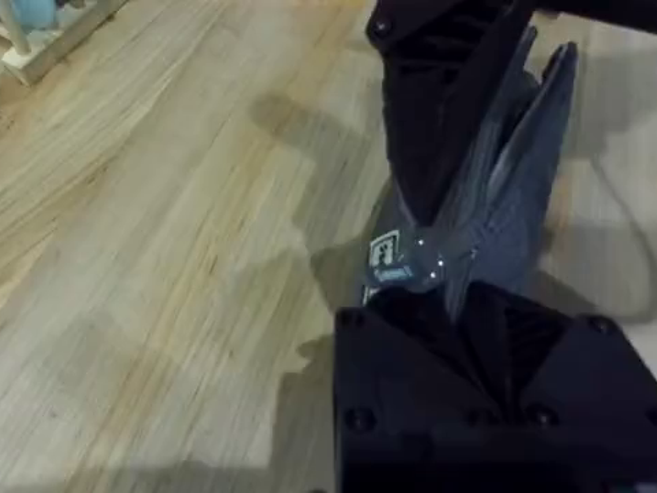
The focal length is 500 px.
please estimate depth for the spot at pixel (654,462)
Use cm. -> 10.1
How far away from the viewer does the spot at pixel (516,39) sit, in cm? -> 16.1
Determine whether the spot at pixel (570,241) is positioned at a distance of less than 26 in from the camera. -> Yep.
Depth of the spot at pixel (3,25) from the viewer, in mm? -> 281
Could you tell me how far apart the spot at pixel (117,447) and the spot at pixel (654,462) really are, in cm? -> 20.5
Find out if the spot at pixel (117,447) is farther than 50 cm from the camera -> Nope.
